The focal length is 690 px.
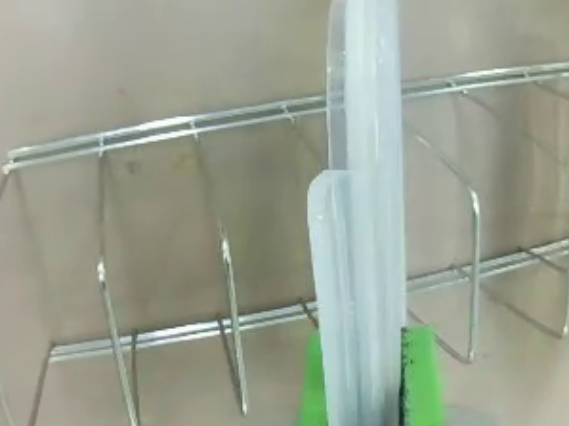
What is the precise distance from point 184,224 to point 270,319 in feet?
0.20

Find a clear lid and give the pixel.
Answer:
(361, 165)

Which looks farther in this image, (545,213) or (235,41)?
(545,213)

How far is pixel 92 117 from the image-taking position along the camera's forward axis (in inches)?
10.31

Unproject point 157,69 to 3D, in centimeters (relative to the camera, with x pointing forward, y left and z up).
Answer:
(26.1, 5.0, 5.5)

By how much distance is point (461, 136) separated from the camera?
29.6 cm

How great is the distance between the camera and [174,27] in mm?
257

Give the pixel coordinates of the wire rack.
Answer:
(191, 239)

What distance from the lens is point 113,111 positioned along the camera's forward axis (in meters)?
0.26

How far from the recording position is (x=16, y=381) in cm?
29.1

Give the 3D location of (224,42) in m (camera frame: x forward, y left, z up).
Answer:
(0.262, 0.024, 0.066)

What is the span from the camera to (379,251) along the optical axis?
13.0 centimetres

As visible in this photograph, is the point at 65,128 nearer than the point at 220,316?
Yes

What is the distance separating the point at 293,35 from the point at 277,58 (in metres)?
0.01

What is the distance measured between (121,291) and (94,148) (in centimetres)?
6.3

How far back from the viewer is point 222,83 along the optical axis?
268 mm

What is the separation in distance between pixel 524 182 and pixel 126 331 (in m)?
0.19

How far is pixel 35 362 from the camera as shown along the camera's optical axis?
29.0 centimetres

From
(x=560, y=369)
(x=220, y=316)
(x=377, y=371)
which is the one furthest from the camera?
(x=560, y=369)
